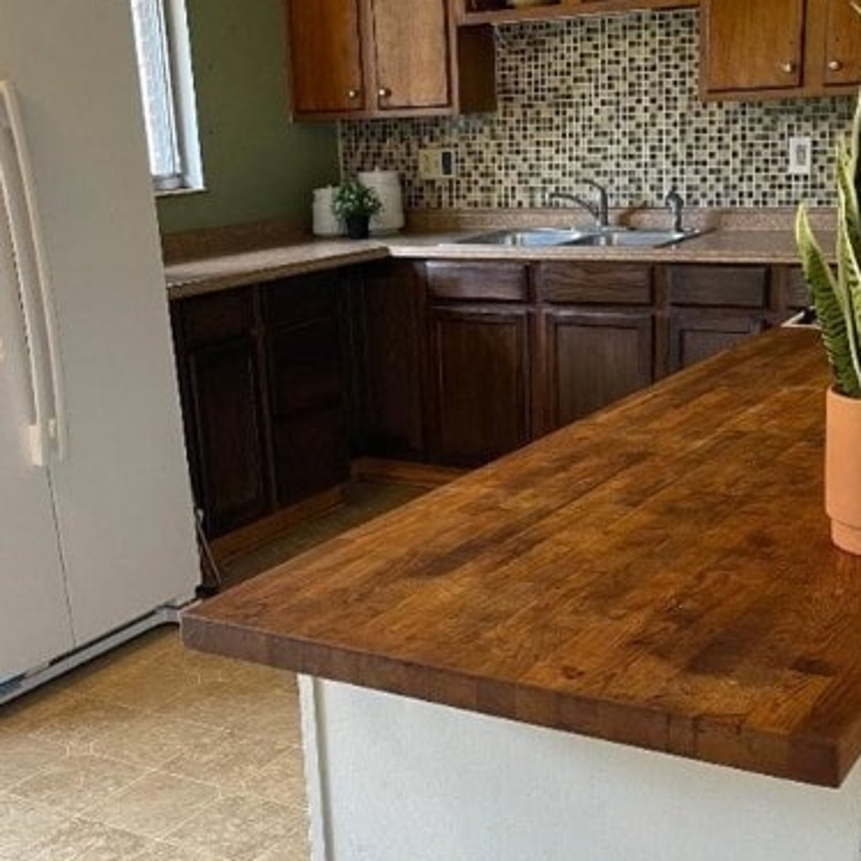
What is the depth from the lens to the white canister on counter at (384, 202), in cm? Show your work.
Edge pixels: (376, 168), (393, 235)
True size parallel to the image plane ≈ 26.8 cm
Size in the image = sqrt((393 - 376)^2 + (235 - 168)^2) = 69 px
Focal length ≈ 1320 px
Distance from the camera = focal length * true size / size in the image = 1320 * 26.8 / 69 = 512.7 cm
